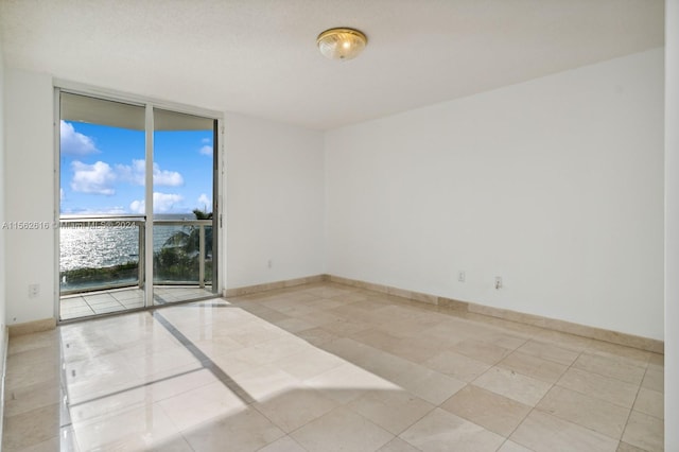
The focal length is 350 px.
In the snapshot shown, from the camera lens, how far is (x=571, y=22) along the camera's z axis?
2496 mm

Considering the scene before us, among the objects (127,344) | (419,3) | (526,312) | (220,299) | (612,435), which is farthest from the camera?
(220,299)

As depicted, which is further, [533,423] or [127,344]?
[127,344]

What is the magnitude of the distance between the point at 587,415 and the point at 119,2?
380cm

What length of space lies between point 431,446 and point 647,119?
3150 mm

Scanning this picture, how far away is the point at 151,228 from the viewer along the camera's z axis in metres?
4.19

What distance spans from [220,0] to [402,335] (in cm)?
302

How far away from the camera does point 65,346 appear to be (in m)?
3.05

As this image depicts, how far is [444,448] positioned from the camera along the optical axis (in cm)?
174

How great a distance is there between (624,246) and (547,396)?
1.70 metres

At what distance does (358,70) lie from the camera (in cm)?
334

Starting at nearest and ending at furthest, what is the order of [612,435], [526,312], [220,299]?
1. [612,435]
2. [526,312]
3. [220,299]

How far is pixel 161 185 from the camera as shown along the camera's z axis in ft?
14.1

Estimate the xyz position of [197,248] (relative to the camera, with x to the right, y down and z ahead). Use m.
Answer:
(-2.02, 0.32, 5.00)

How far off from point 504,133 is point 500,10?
1.69m

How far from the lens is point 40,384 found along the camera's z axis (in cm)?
238

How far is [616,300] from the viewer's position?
3.14 meters

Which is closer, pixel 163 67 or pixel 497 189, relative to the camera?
pixel 163 67

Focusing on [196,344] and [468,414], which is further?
[196,344]

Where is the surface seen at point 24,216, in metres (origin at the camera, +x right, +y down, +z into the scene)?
(-3.01, -0.09, 3.36)

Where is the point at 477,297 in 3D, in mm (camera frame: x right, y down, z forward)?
(1594, 824, 4047)

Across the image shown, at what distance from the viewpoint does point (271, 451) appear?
5.63 ft

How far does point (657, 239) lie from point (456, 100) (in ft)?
7.84
